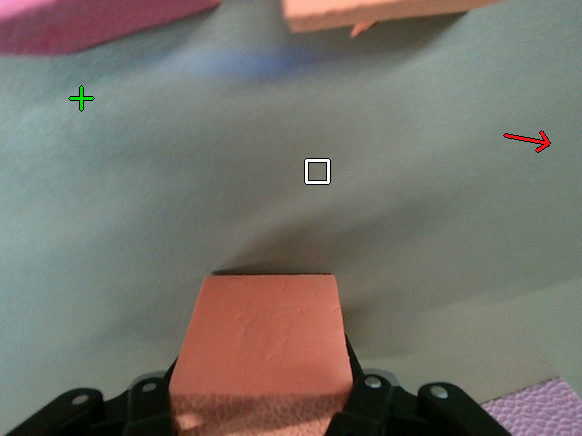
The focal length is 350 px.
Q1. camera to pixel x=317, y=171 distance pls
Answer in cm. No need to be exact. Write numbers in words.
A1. Fourteen centimetres

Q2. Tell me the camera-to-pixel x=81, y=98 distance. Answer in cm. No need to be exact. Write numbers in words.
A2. Thirteen centimetres

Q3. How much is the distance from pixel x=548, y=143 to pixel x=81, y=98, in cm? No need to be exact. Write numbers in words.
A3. Eighteen centimetres

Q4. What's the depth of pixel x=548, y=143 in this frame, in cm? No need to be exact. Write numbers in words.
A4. Thirteen centimetres

